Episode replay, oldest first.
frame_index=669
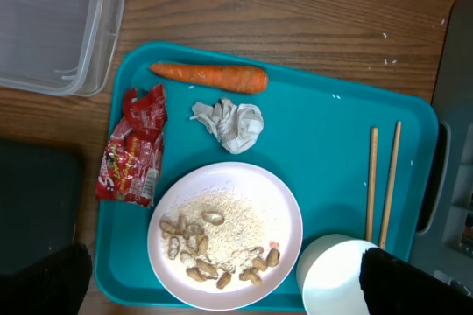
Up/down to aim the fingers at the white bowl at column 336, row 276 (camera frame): down
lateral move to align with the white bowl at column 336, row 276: right: 153 millimeters
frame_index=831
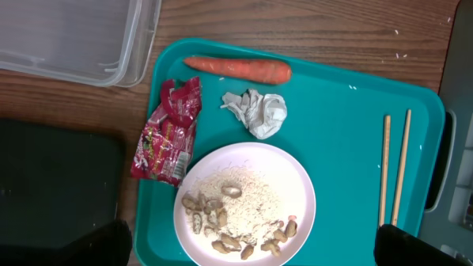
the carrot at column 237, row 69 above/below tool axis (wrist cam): up: 17 millimeters
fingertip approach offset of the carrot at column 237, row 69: 241 millimeters
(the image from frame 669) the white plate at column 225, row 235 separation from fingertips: 251 millimeters
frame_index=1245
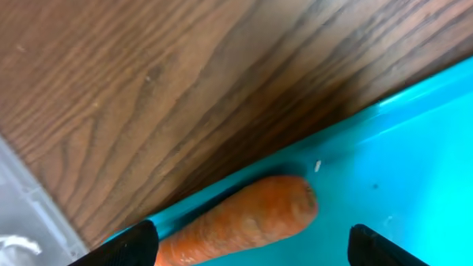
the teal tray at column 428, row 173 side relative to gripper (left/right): right
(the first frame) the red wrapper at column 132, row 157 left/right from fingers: left: 99 millimeters
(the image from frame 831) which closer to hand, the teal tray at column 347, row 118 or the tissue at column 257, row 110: the tissue
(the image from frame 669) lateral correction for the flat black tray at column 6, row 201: left: 232 millimeters
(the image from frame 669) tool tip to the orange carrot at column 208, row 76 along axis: 240 millimeters
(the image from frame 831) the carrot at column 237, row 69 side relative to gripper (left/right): left
